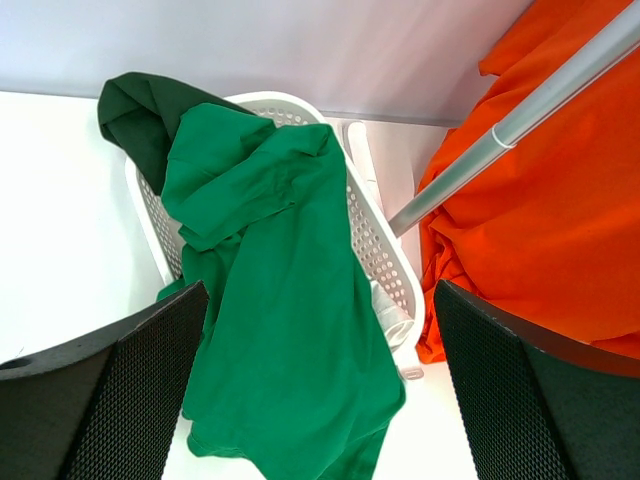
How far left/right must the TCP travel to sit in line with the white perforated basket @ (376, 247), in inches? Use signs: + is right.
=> +2.5
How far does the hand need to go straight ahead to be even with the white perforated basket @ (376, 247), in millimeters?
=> 206
